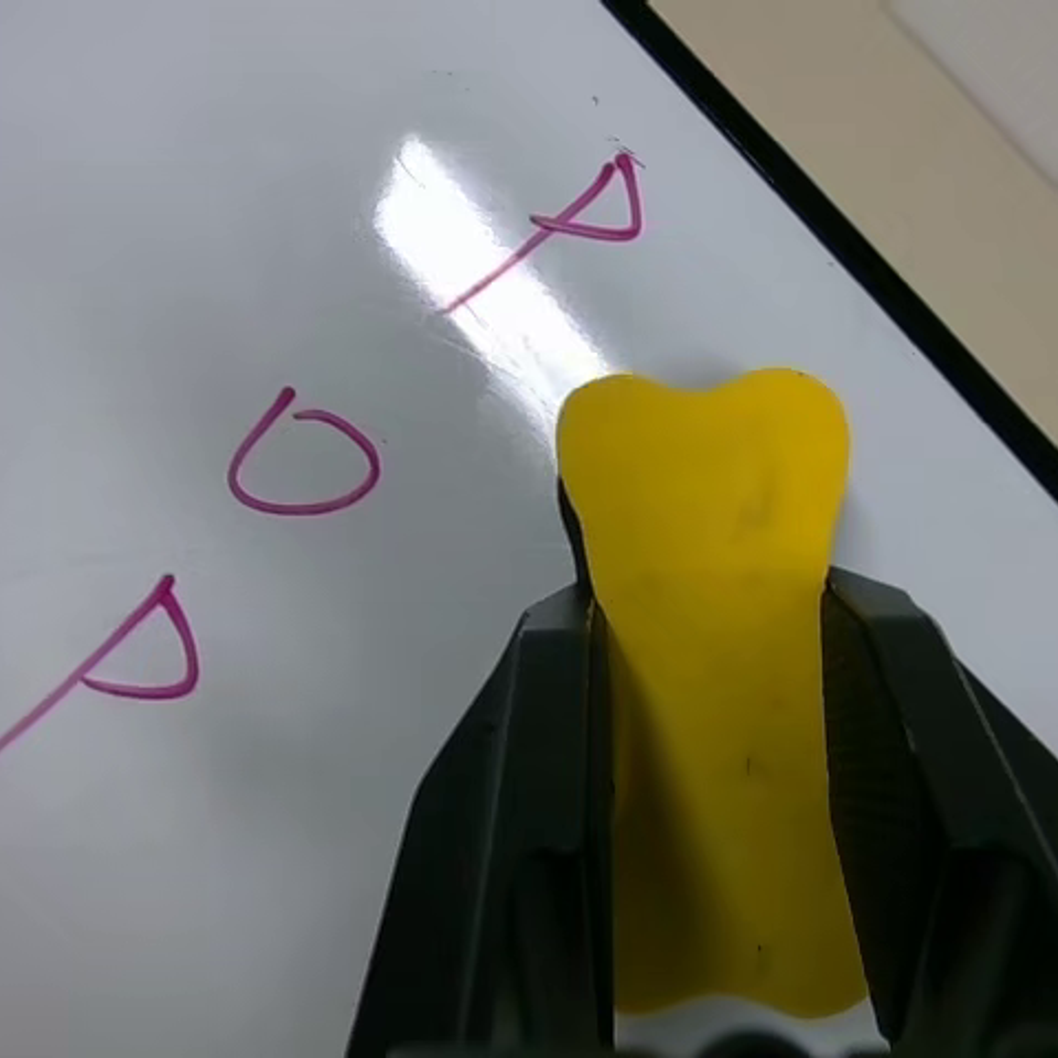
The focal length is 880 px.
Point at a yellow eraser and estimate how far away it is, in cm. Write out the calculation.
Position in the image: (710, 664)
Edge pixels: (701, 391), (722, 992)
Apparent size = √((722 - 701)² + (992 - 391)²) = 601 px
True size ≈ 6.3 cm
Distance from the camera = focal length × true size / apparent size = 880 × 6.3 / 601 = 9.2 cm
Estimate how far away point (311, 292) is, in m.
0.125
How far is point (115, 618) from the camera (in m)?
0.119
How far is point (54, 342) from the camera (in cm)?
12.5
